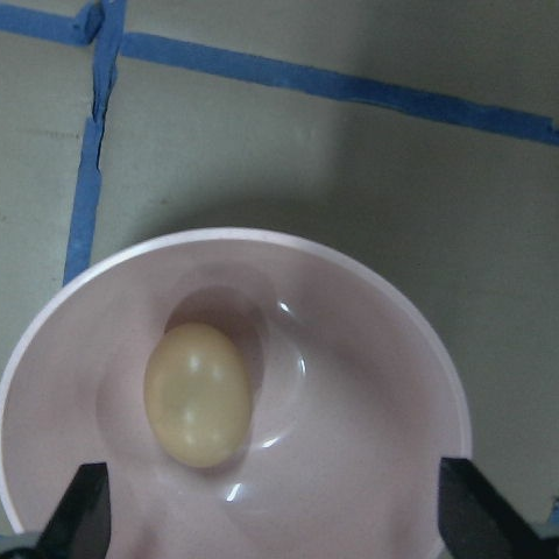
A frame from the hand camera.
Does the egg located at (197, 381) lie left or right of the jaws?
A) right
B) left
B)
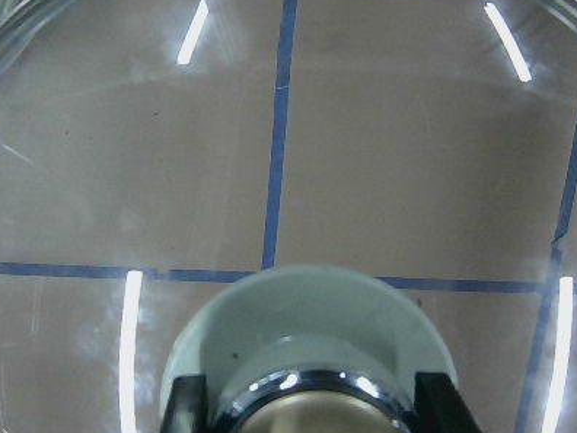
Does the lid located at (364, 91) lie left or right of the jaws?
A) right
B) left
A)
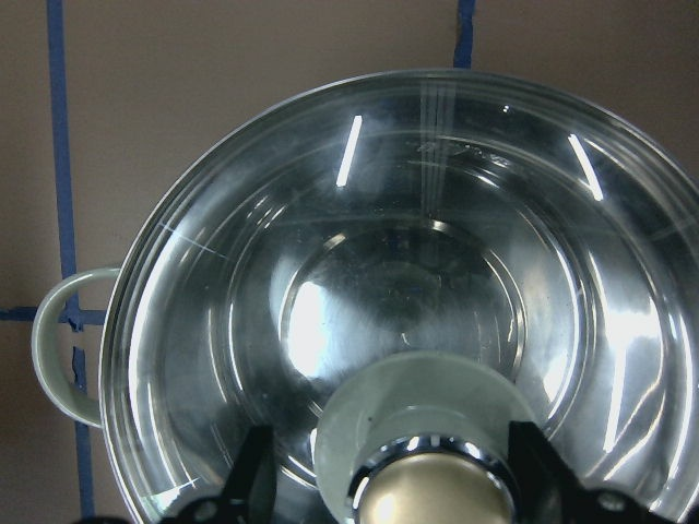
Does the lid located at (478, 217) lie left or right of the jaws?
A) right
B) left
A)
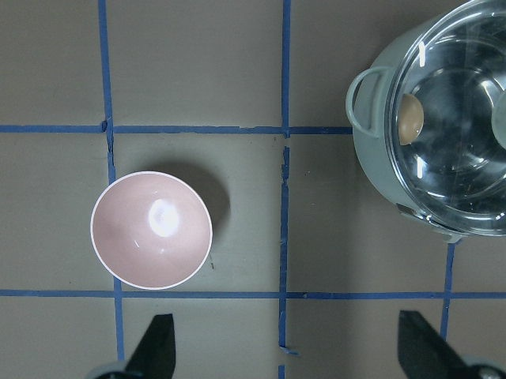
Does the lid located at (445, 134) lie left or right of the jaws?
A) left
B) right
B)
